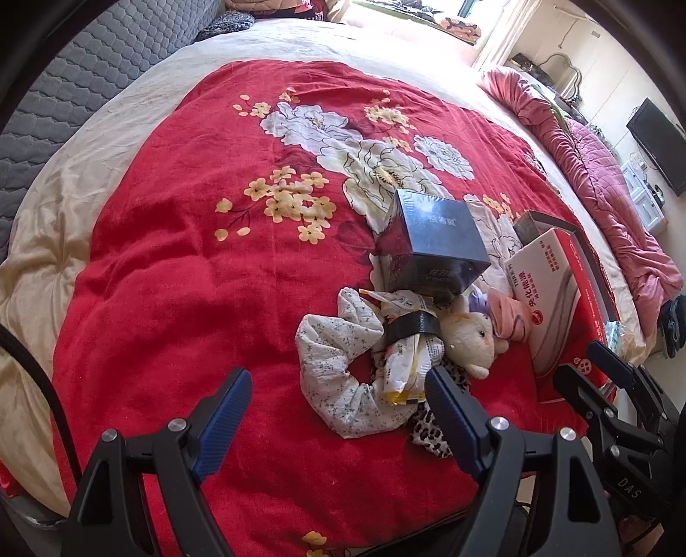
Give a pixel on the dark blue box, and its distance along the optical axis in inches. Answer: (437, 244), 7.3 in
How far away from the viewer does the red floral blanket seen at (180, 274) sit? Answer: Looking through the camera, the red floral blanket seen at (180, 274) is about 7.2 in away.
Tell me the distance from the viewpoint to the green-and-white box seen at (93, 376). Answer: No green-and-white box in view, so I can't say.
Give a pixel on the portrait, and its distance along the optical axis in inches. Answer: There isn't a portrait in this view.
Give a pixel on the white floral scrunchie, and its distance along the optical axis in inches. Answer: (339, 369), 6.2 in
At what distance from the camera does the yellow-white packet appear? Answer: The depth of the yellow-white packet is 6.8 in.
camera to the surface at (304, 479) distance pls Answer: The camera is separated from the surface at (304, 479) by 5.8 in.
